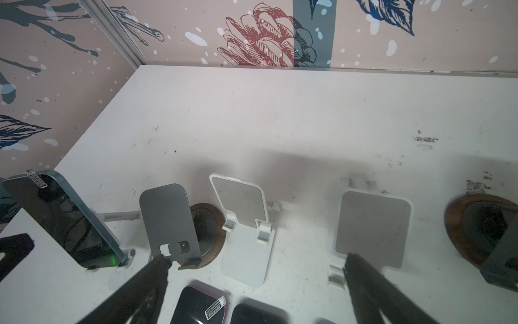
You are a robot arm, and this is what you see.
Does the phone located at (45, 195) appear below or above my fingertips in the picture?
above

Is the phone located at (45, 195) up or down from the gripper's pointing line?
down

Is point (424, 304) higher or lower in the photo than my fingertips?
lower

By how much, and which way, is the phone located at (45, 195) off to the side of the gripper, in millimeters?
left: 233

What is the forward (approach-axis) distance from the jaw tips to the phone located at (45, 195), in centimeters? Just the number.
10.4

